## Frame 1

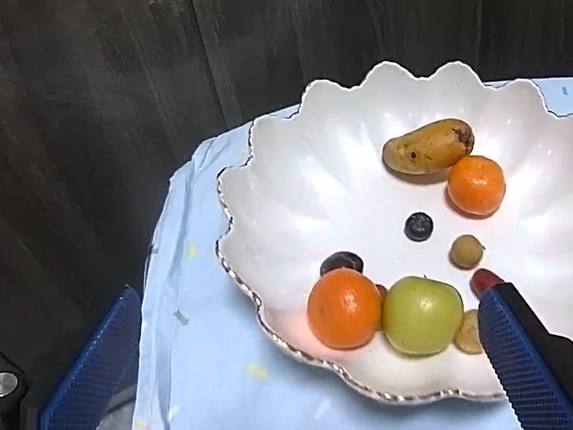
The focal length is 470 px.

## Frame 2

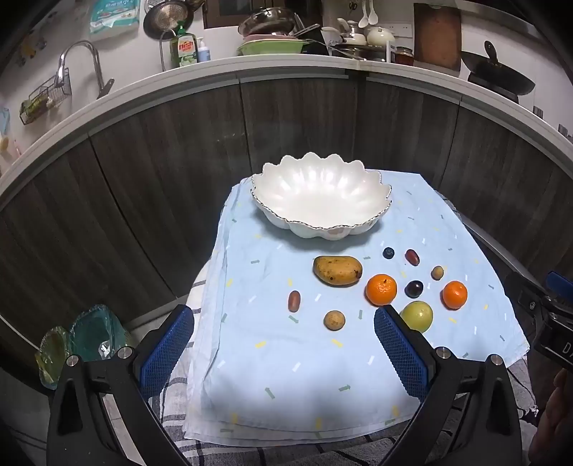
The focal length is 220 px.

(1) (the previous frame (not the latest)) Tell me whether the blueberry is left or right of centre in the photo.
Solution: Right
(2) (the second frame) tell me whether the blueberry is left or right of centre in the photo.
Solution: Right
